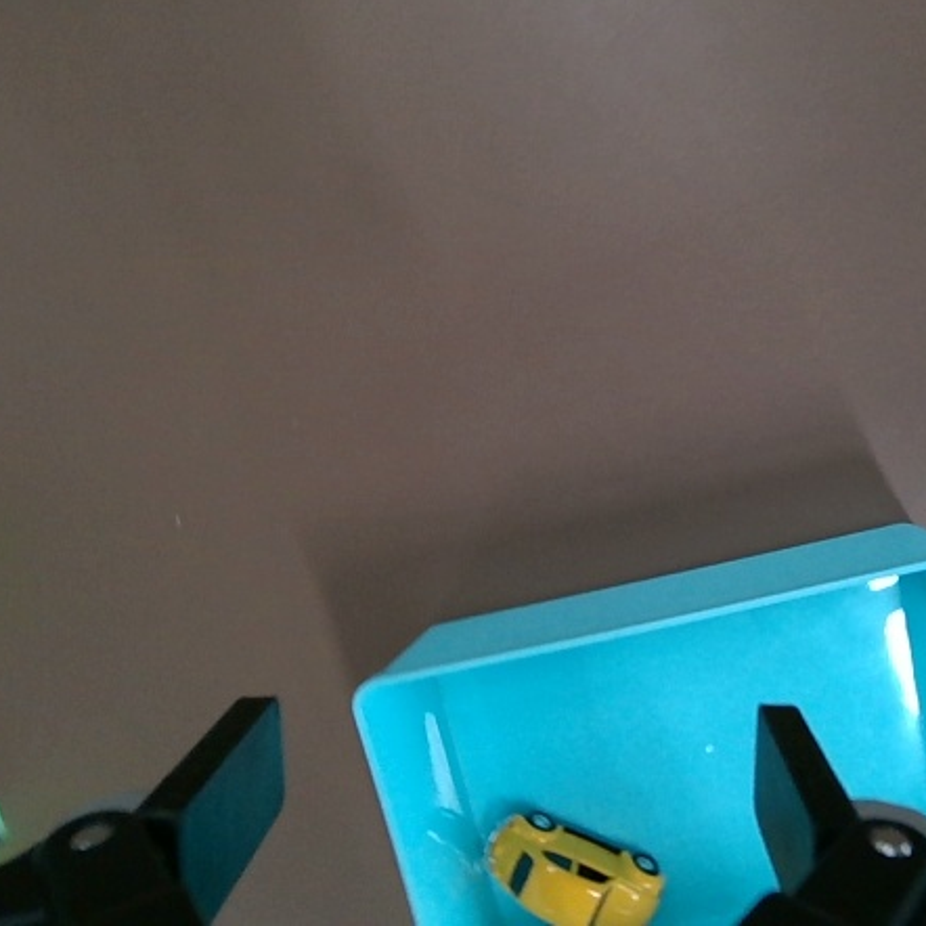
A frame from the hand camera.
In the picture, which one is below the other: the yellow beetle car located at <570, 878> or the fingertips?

the yellow beetle car located at <570, 878>

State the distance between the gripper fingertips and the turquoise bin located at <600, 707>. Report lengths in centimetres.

34.2 centimetres

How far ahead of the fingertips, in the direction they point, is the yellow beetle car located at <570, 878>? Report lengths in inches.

10.6 inches

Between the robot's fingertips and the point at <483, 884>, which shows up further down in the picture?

the point at <483, 884>

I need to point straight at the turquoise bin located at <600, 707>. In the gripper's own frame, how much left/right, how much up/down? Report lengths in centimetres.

right 2.6 centimetres, down 14.6 centimetres

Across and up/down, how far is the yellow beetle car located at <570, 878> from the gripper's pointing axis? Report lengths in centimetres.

right 0.9 centimetres, down 23.0 centimetres

